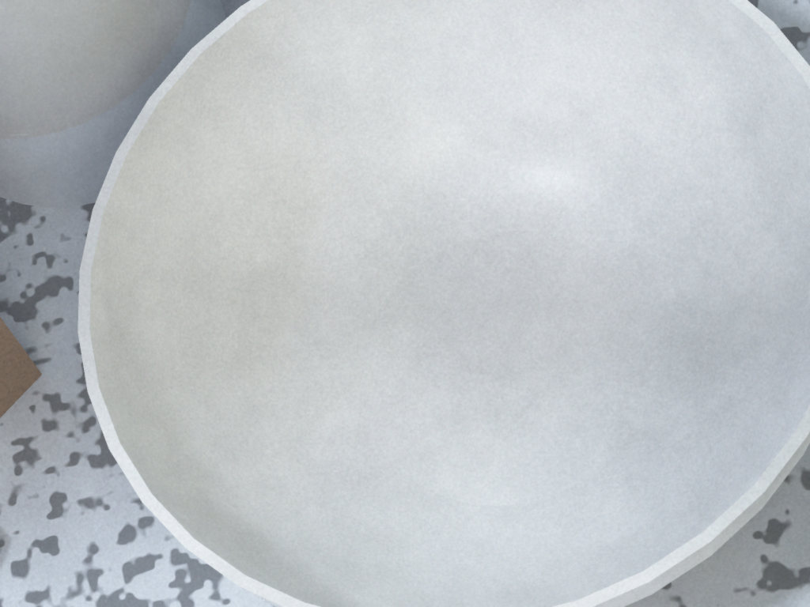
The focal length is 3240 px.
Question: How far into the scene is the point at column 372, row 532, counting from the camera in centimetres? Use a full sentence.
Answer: The distance between the camera and the point at column 372, row 532 comes out to 81.8 cm.

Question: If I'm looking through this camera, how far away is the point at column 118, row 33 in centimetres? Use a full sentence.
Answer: The depth at the point at column 118, row 33 is 83.2 cm.

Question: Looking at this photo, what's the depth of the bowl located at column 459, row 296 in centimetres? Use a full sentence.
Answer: The bowl located at column 459, row 296 sits 84.9 cm from the camera.

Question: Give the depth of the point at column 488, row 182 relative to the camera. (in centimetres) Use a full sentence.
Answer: The z-distance from the camera to the point at column 488, row 182 is 85.8 cm.

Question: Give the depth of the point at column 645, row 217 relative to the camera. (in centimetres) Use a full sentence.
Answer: The point at column 645, row 217 lies at roughly 84.4 cm from the camera.

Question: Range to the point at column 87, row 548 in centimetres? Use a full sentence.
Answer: The depth at the point at column 87, row 548 is 84.3 cm.

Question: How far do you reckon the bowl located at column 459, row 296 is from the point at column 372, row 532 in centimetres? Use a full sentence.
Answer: The actual distance between the bowl located at column 459, row 296 and the point at column 372, row 532 is close to 7.1 cm.

